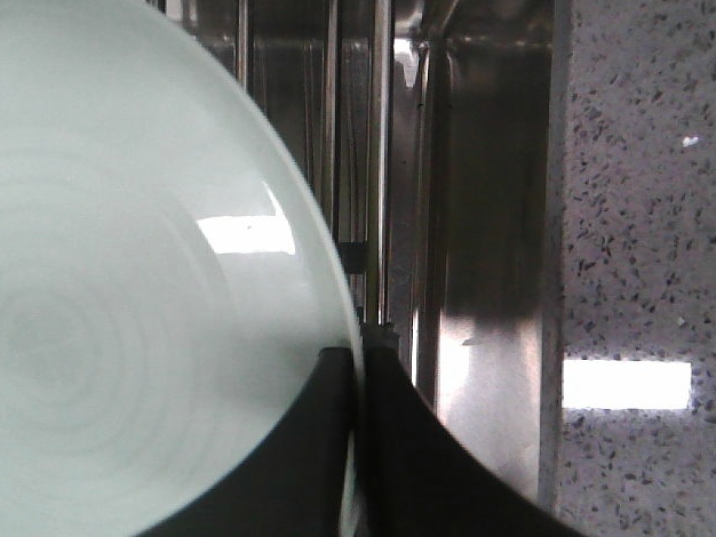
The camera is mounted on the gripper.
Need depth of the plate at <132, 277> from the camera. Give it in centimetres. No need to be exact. Depth: 15 cm.
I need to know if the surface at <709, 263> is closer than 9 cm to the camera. no
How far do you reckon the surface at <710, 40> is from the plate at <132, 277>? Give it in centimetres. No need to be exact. Close to 17 cm.
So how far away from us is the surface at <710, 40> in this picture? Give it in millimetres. 159 mm, roughly.
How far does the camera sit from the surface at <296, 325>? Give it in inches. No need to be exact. I'd estimate 5 in.
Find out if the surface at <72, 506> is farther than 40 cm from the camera no
